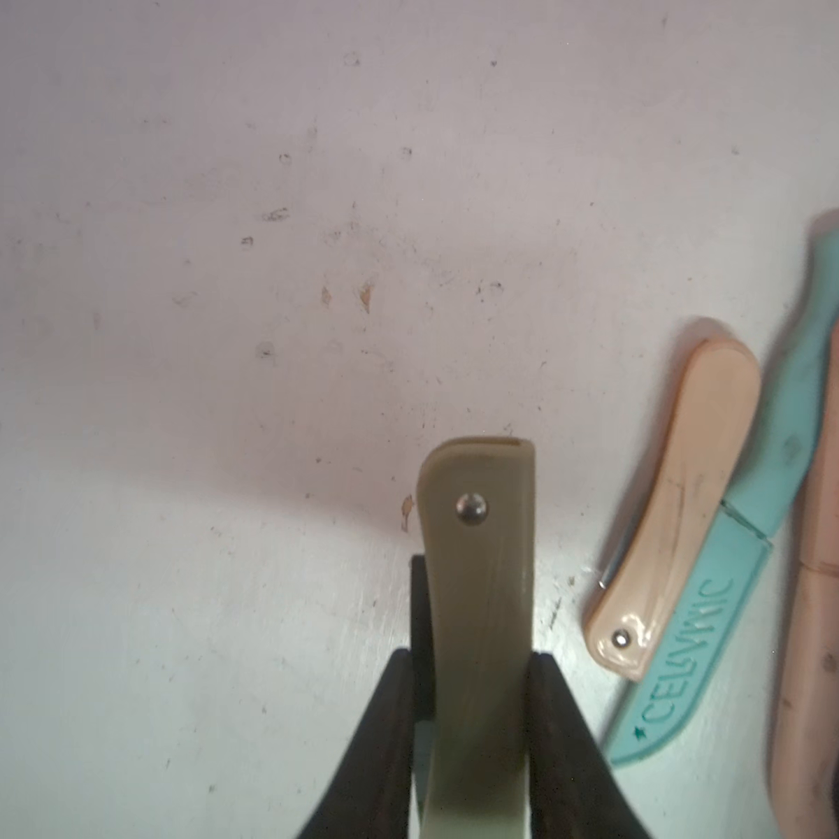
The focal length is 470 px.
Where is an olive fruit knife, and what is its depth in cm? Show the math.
Location: (477, 553)
Edges: (432, 637), (531, 637)
Span in the image = 531 - 432 = 99 px
Actual span: about 1.8 cm
Depth = focal length * actual span / span in the image = 470 * 1.8 / 99 = 8.5 cm
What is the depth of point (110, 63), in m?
0.137
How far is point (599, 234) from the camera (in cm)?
13.9
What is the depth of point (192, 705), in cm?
15.3
